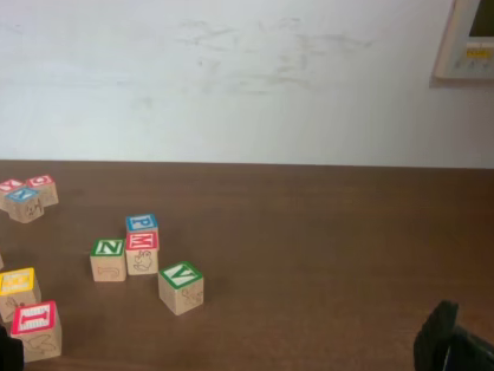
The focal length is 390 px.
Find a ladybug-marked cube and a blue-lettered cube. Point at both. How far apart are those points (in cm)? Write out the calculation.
Ladybug-marked cube: pixel (180, 279), depth: about 33.0 cm
Blue-lettered cube: pixel (25, 208), depth: about 45.7 cm
Gap across the image: about 20.0 cm
Depth gap = 45.7 - 33.0 = 12.7 cm
Distance = sqrt(gap across the image^2 + depth gap^2) = sqrt(20.0^2 + 12.7^2) = 23.7 cm
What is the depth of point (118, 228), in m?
0.454
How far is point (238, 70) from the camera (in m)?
0.554
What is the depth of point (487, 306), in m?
0.347
